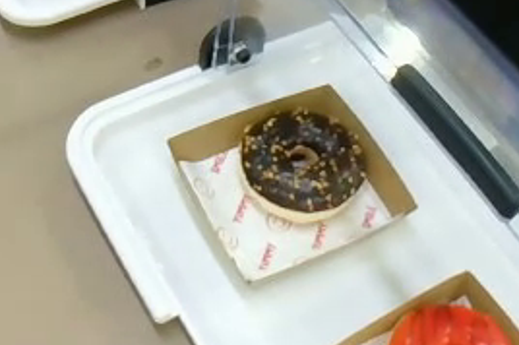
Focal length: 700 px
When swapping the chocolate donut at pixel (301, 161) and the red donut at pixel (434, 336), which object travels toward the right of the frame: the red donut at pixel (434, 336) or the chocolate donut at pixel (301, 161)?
The chocolate donut
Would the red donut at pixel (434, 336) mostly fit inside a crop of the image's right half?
Yes
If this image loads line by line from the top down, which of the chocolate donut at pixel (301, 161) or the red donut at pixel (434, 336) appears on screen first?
The chocolate donut
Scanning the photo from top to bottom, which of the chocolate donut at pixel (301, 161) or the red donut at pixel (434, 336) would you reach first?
The chocolate donut
